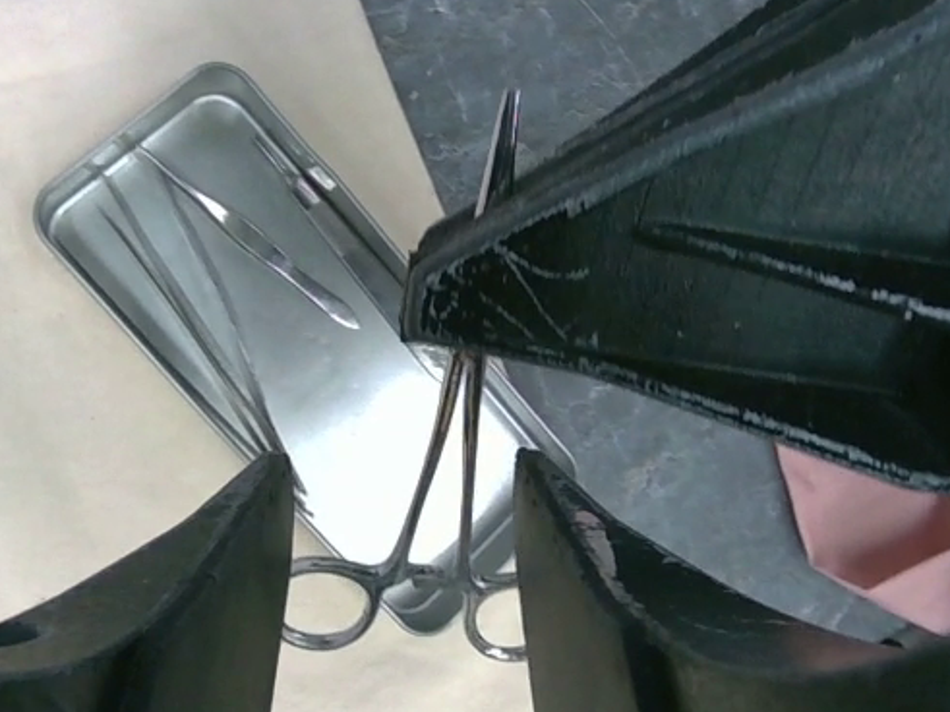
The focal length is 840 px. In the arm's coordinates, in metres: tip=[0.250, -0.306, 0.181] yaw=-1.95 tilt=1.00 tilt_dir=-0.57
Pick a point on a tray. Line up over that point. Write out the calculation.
Tray: pixel (349, 384)
Where the gripper would land: (284, 457)
Gap right in the picture: about 0.024 m
Gap up in the picture: about 0.027 m
Picture right, in the arm's axes = (cos(yaw), sin(yaw)) = (cos(-1.95), sin(-1.95)) = (-0.370, -0.929)
Picture up, in the arm's axes = (-sin(yaw), cos(yaw)) = (0.929, -0.370)
Move = gap right * picture right + gap up * picture up = 0.024 * (-0.370, -0.929) + 0.027 * (0.929, -0.370) = (0.016, -0.032) m
Goal = tip + move = (0.250, -0.306) + (0.016, -0.032) = (0.266, -0.338) m
Length of the move = sqrt(0.016^2 + (-0.032)^2) = 0.036 m
Lined up before the move (within 0.02 m)? 0.036 >= 0.02, so no
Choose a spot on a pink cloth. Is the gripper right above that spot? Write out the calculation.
Pink cloth: pixel (908, 544)
Where the gripper would land: (284, 457)
Gap right in the picture: about 0.272 m
Gap up in the picture: about -0.043 m
Picture right, in the arm's axes = (cos(yaw), sin(yaw)) = (cos(-1.95), sin(-1.95)) = (-0.370, -0.929)
Picture up, in the arm's axes = (-sin(yaw), cos(yaw)) = (0.929, -0.370)
Move = gap right * picture right + gap up * picture up = 0.272 * (-0.370, -0.929) + (-0.043) * (0.929, -0.370) = (-0.141, -0.237) m
Goal = tip + move = (0.250, -0.306) + (-0.141, -0.237) = (0.109, -0.543) m
Length of the move = sqrt((-0.141)^2 + (-0.237)^2) = 0.276 m
Lined up (within 0.02 m)? 0.276 >= 0.02, so no
